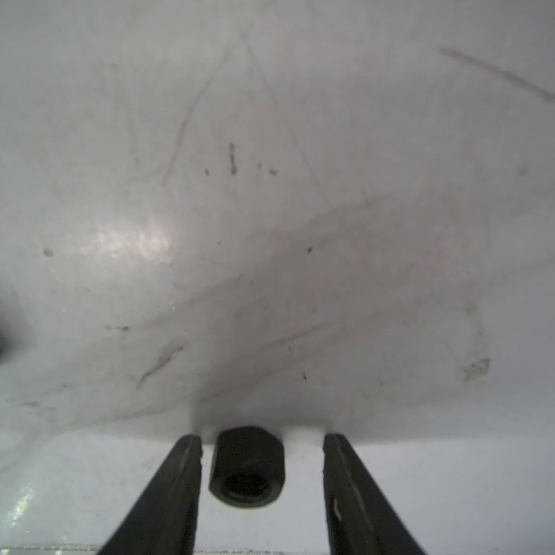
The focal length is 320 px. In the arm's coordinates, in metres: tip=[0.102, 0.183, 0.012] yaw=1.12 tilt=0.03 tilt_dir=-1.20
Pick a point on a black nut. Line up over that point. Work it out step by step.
Black nut: pixel (246, 471)
Where the gripper would land: (264, 452)
Gap right in the picture ≈ -0.005 m
Gap up in the picture ≈ -0.003 m
Picture right, in the arm's axes = (cos(yaw), sin(yaw)) = (cos(1.12), sin(1.12)) = (0.436, 0.900)
Picture up, in the arm's axes = (-sin(yaw), cos(yaw)) = (-0.900, 0.436)
Move = gap right * picture right + gap up * picture up = -0.005 * (0.436, 0.900) + (-0.003) * (-0.900, 0.436) = (0.001, -0.006) m
Goal = tip + move = (0.102, 0.183) + (0.001, -0.006) = (0.103, 0.177) m
Distance to move = sqrt(0.001^2 + (-0.006)^2) = 0.006 m
Lined up before the move (within 0.02 m)? 0.006 < 0.02, so yes
